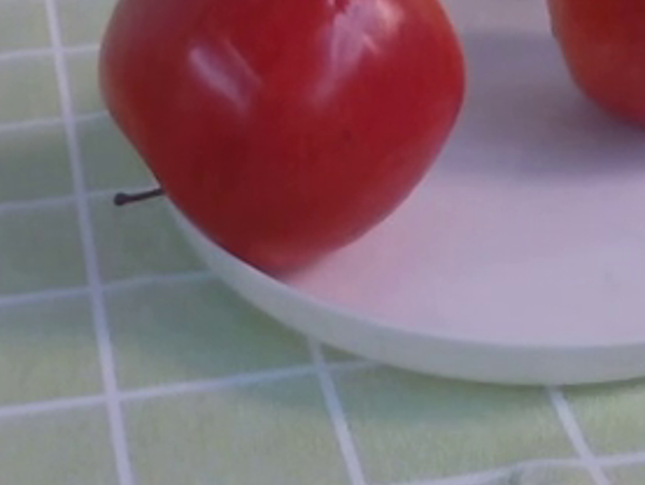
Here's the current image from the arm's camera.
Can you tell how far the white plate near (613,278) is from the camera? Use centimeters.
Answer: around 34.6 cm
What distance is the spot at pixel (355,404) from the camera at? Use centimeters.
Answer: around 31.4 cm
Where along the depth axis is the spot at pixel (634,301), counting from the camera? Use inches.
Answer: around 13.3 in
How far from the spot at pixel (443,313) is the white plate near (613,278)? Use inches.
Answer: around 1.7 in
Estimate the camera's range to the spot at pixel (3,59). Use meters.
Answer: around 0.439 m
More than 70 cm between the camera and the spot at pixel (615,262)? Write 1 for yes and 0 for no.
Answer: 0
